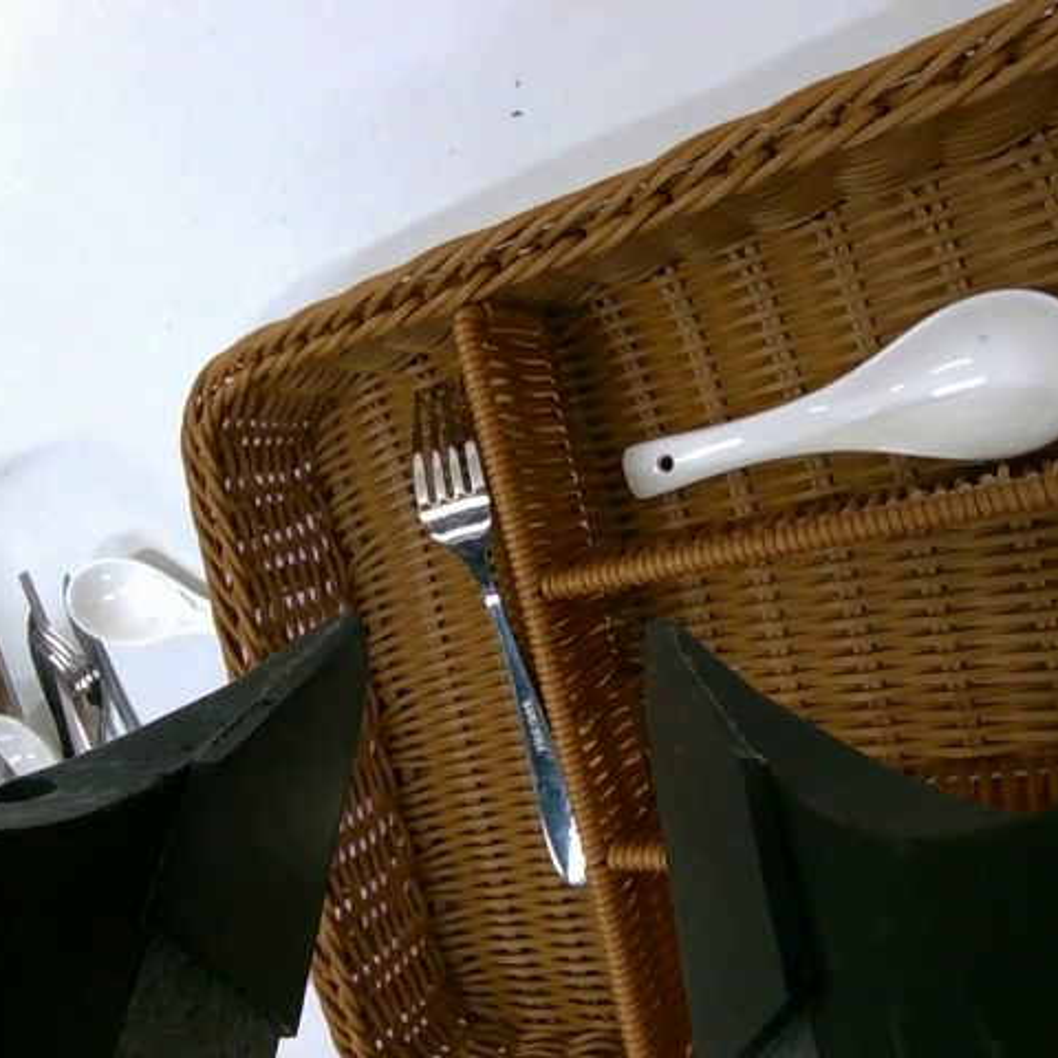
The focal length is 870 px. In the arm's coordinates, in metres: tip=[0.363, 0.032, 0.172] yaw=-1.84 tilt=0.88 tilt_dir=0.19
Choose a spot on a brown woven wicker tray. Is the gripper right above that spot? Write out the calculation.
Brown woven wicker tray: at (1003, 629)
Going straight down, the gripper lands at: (682, 560)
Offset right in the picture ≈ 0.078 m
Offset up in the picture ≈ -0.022 m
Picture right, in the arm's axes = (cos(yaw), sin(yaw)) = (cos(-1.84), sin(-1.84)) = (-0.266, -0.964)
Picture up, in the arm's axes = (-sin(yaw), cos(yaw)) = (0.964, -0.266)
Move = offset right * picture right + offset up * picture up = 0.078 * (-0.266, -0.964) + (-0.022) * (0.964, -0.266) = (-0.042, -0.069) m
New position = tip + move = (0.363, 0.032) + (-0.042, -0.069) = (0.321, -0.037) m
Length of the move = sqrt((-0.042)^2 + (-0.069)^2) = 0.081 m
Lined up (within 0.02 m)? 0.081 >= 0.02, so no
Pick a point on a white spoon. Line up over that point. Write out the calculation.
White spoon: at (122, 600)
Going straight down, the gripper lands at: (682, 560)
Offset right in the picture ≈ -0.288 m
Offset up in the picture ≈ -0.046 m
Picture right, in the arm's axes = (cos(yaw), sin(yaw)) = (cos(-1.84), sin(-1.84)) = (-0.266, -0.964)
Picture up, in the arm's axes = (-sin(yaw), cos(yaw)) = (0.964, -0.266)
Move = offset right * picture right + offset up * picture up = -0.288 * (-0.266, -0.964) + (-0.046) * (0.964, -0.266) = (0.032, 0.290) m
New position = tip + move = (0.363, 0.032) + (0.032, 0.290) = (0.395, 0.322) m
Length of the move = sqrt(0.032^2 + 0.290^2) = 0.292 m
Lined up before the move (within 0.02 m)? 0.292 >= 0.02, so no
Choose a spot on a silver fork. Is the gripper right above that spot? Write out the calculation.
Silver fork: at (450, 483)
Going straight down, the gripper lands at: (682, 560)
Offset right in the picture ≈ -0.094 m
Offset up in the picture ≈ 0.016 m
Picture right, in the arm's axes = (cos(yaw), sin(yaw)) = (cos(-1.84), sin(-1.84)) = (-0.266, -0.964)
Picture up, in the arm's axes = (-sin(yaw), cos(yaw)) = (0.964, -0.266)
Move = offset right * picture right + offset up * picture up = -0.094 * (-0.266, -0.964) + 0.016 * (0.964, -0.266) = (0.040, 0.086) m
New position = tip + move = (0.363, 0.032) + (0.040, 0.086) = (0.403, 0.118) m
Length of the move = sqrt(0.040^2 + 0.086^2) = 0.095 m
Lined up (within 0.02 m)? 0.095 >= 0.02, so no
